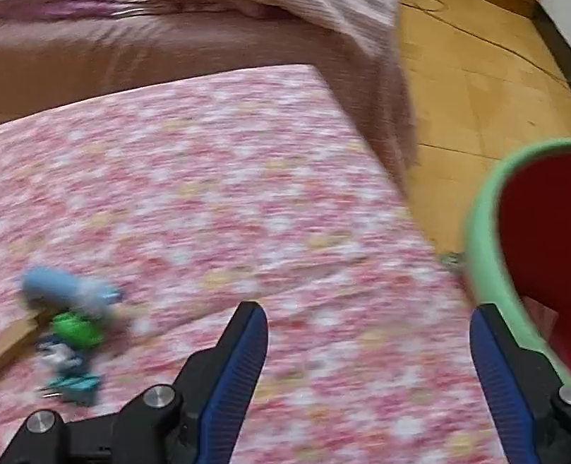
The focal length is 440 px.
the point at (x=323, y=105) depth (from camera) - 335mm.
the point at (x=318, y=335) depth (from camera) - 214mm.
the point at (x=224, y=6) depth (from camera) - 635mm.
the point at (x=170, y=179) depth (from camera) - 278mm.
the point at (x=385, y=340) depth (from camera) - 211mm.
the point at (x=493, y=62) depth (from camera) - 1511mm.
